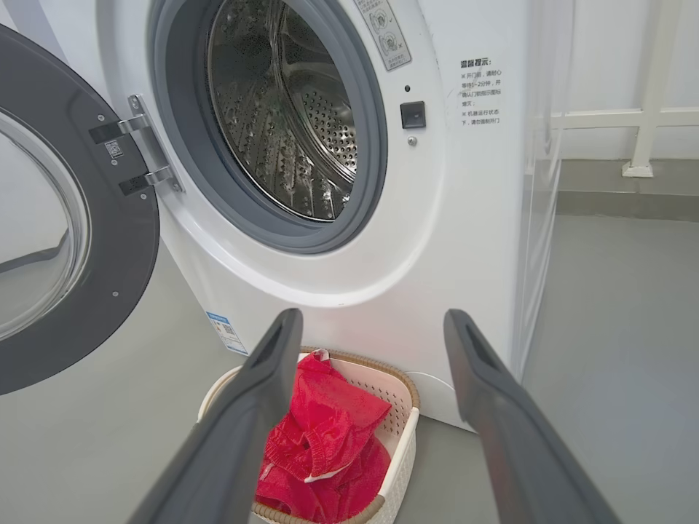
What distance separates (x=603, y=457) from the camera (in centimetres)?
44.2

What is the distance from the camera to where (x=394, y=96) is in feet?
0.997

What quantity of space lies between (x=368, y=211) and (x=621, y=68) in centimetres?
84.5

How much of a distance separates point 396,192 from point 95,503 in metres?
0.656

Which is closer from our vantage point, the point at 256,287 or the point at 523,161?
the point at 523,161

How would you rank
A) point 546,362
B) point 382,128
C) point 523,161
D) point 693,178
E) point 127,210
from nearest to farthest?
point 523,161 < point 382,128 < point 127,210 < point 546,362 < point 693,178

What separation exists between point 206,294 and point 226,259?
129 mm

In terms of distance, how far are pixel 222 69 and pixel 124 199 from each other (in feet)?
0.804

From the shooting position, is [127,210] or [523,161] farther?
[127,210]

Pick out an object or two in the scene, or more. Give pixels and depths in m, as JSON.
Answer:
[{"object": "door", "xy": [5, 232], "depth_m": 0.400}, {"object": "white railing", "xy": [654, 116], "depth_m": 0.780}]

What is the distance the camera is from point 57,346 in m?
0.474

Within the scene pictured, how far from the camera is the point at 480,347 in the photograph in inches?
3.17

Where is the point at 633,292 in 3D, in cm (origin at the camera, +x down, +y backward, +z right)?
(6.0, -66.5, 55.4)

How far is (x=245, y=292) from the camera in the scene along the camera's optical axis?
57.6 cm

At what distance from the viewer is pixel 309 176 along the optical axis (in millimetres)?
726

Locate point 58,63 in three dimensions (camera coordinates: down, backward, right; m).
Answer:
(-0.229, -0.404, -0.336)

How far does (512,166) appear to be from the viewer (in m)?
0.269

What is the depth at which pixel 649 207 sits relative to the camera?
2.638 feet
